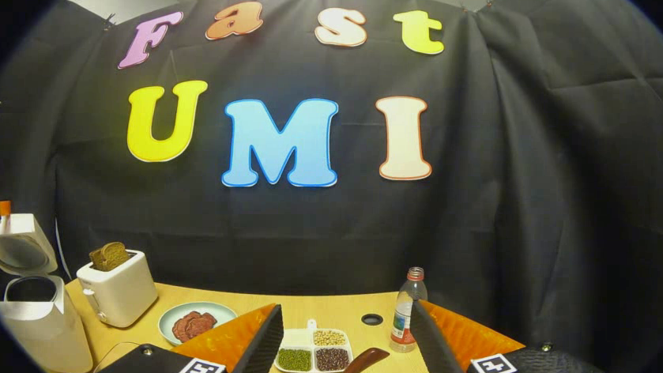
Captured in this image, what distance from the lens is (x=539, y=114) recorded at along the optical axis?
0.56 m

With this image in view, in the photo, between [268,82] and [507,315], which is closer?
[507,315]

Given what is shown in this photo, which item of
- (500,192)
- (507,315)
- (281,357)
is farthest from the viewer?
(500,192)

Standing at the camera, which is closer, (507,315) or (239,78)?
(507,315)

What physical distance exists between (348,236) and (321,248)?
87mm

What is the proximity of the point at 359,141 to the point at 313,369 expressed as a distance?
25.73 inches

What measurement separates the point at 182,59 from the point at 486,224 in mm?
1194

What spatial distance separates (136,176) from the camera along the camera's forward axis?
2.157 ft

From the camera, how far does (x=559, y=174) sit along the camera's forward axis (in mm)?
480

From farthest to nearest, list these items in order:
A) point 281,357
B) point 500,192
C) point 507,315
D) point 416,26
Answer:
point 416,26
point 500,192
point 507,315
point 281,357

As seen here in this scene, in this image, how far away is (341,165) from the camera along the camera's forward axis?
2.348 ft

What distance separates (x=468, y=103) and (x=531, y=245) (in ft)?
1.82

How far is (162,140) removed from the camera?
67.3 cm

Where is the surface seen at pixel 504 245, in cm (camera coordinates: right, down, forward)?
(49.5, 18.5, 58.6)

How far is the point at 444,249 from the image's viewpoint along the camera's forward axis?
0.69 meters

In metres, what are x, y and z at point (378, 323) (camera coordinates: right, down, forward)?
(0.104, 0.352, 0.492)

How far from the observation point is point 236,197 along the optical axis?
0.69 m

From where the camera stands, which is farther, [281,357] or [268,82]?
[268,82]

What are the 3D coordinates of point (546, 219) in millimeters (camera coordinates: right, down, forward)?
(566, 89, 486)

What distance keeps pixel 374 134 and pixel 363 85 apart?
0.629 ft

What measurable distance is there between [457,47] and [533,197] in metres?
0.71

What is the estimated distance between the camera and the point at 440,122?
0.75m

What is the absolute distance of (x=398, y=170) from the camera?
28.49 inches
